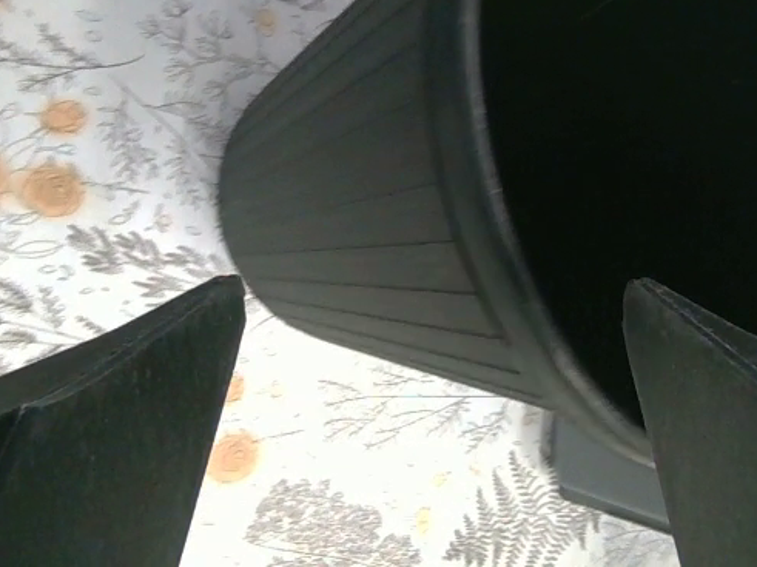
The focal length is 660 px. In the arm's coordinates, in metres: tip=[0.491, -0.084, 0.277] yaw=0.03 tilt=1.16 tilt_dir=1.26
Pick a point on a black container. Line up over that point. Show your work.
Black container: pixel (569, 120)
Spot straight below the gripper: (148, 304)
Gap right in the image ≈ 0.171 m
Gap up in the image ≈ 0.098 m
Image right, in the arm's axes = (cos(yaw), sin(yaw)) = (cos(0.03), sin(0.03)) = (1.000, 0.030)
Image up, in the arm's axes = (-sin(yaw), cos(yaw)) = (-0.030, 1.000)
Move = gap right * image right + gap up * image up = 0.171 * (1.000, 0.030) + 0.098 * (-0.030, 1.000) = (0.168, 0.103) m
Goal = tip + move = (0.491, -0.084) + (0.168, 0.103) = (0.659, 0.019) m
Length of the move = sqrt(0.168^2 + 0.103^2) = 0.197 m
Lined up before moving (within 0.02 m)? 0.197 >= 0.02, so no
